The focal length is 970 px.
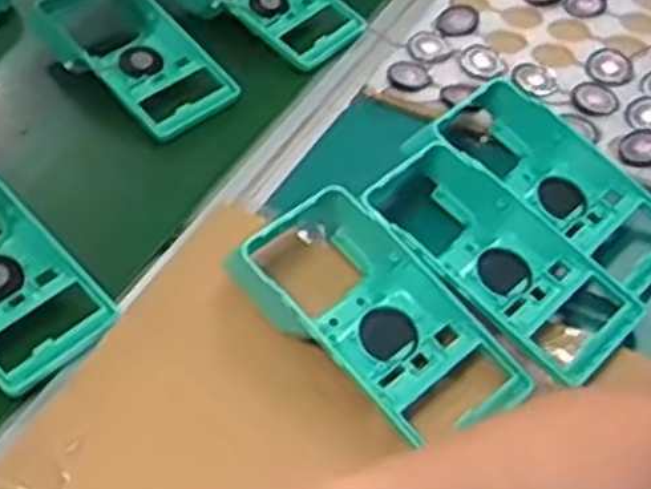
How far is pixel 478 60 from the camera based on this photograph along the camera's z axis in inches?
30.22

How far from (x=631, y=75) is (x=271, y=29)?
29.9 cm

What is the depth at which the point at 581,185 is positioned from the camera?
0.665 metres

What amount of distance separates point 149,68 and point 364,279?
0.291 m

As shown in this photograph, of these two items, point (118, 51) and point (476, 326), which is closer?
point (476, 326)

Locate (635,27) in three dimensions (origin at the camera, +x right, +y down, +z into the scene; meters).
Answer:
(0.264, -0.185, 0.806)

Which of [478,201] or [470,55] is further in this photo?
[470,55]

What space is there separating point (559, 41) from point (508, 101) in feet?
0.450

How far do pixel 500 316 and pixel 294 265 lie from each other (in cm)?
15.3

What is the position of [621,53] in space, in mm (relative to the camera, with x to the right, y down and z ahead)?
(243, -156, 780)

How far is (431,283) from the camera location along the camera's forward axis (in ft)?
1.898

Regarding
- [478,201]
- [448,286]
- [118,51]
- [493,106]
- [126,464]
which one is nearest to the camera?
[126,464]

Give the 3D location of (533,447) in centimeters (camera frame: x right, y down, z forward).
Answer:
(7.9, 7.7, 37.4)

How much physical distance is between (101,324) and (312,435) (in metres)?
0.158

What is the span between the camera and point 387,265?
596 millimetres

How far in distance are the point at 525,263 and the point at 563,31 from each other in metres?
0.286

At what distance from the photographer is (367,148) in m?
0.710

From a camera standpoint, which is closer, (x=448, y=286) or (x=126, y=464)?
(x=126, y=464)

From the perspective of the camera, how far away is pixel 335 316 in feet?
1.941

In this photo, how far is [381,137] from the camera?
0.717 meters

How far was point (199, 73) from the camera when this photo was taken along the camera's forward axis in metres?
0.794

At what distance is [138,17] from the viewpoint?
831 mm

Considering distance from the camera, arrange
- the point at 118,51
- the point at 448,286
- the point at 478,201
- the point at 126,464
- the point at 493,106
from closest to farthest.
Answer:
the point at 126,464 → the point at 448,286 → the point at 478,201 → the point at 493,106 → the point at 118,51
